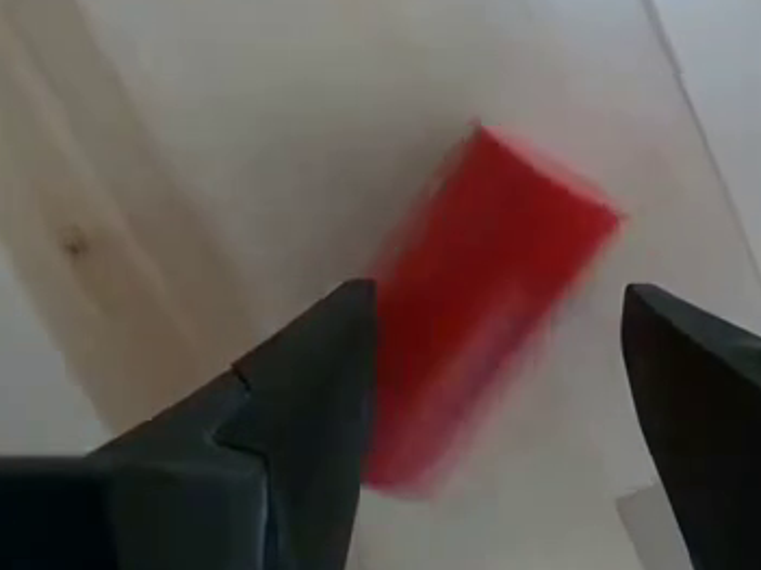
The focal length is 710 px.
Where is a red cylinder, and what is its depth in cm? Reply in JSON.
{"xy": [482, 328], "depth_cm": 11.2}
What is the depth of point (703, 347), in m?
0.079
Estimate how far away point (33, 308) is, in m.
0.140
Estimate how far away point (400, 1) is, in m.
0.126
